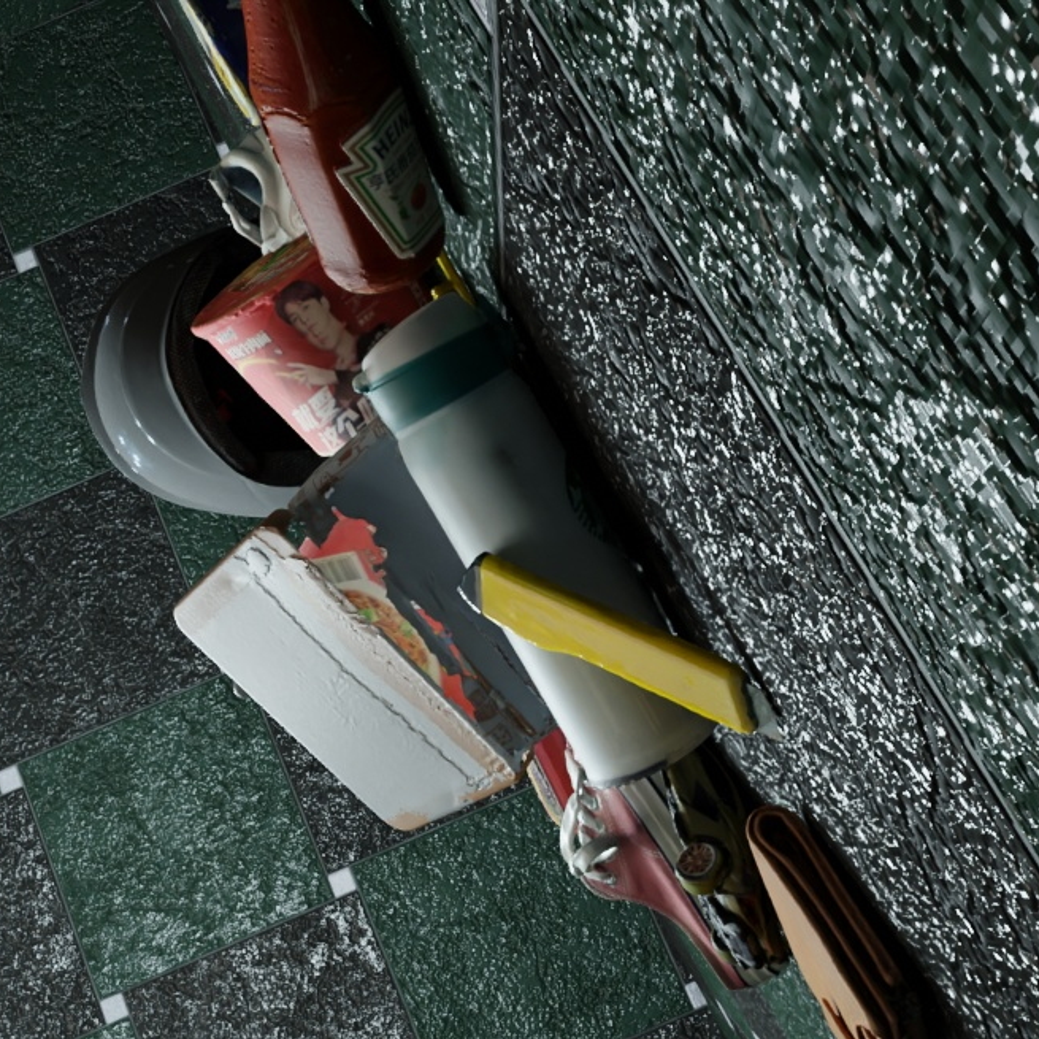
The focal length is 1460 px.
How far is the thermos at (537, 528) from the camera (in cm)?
64.7
